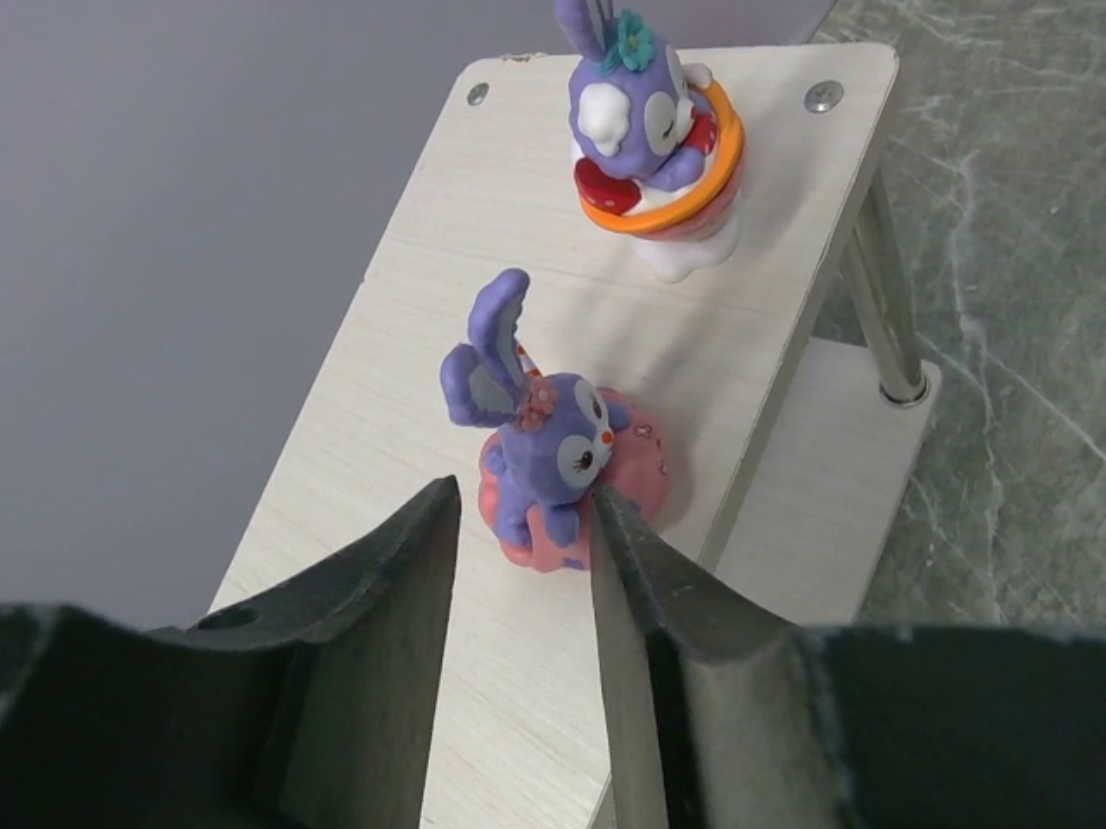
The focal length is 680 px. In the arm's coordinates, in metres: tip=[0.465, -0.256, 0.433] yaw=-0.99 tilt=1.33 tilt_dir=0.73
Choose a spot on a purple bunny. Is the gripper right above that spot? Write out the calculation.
Purple bunny: at (635, 107)
Where the gripper would land: (645, 554)
Error right in the image: about 0.034 m
Error up in the image: about 0.090 m
Image right, in the arm's axes = (cos(yaw), sin(yaw)) = (cos(-0.99), sin(-0.99)) = (0.549, -0.836)
Image up, in the arm's axes = (-sin(yaw), cos(yaw)) = (0.836, 0.549)
Move = error right * image right + error up * image up = 0.034 * (0.549, -0.836) + 0.090 * (0.836, 0.549) = (0.094, 0.021) m
Goal = tip + move = (0.465, -0.256) + (0.094, 0.021) = (0.559, -0.235) m
Length of the move = sqrt(0.094^2 + 0.021^2) = 0.096 m
Lined up (within 0.02 m)? 0.096 >= 0.02, so no
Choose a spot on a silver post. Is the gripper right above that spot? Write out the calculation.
Silver post: at (870, 259)
Where the gripper would land: (645, 554)
Error right in the image: about 0.071 m
Error up in the image: about 0.136 m
Image right, in the arm's axes = (cos(yaw), sin(yaw)) = (cos(-0.99), sin(-0.99)) = (0.549, -0.836)
Image up, in the arm's axes = (-sin(yaw), cos(yaw)) = (0.836, 0.549)
Move = error right * image right + error up * image up = 0.071 * (0.549, -0.836) + 0.136 * (0.836, 0.549) = (0.153, 0.015) m
Goal = tip + move = (0.465, -0.256) + (0.153, 0.015) = (0.618, -0.241) m
Length of the move = sqrt(0.153^2 + 0.015^2) = 0.154 m
Lined up (within 0.02 m)? 0.154 >= 0.02, so no
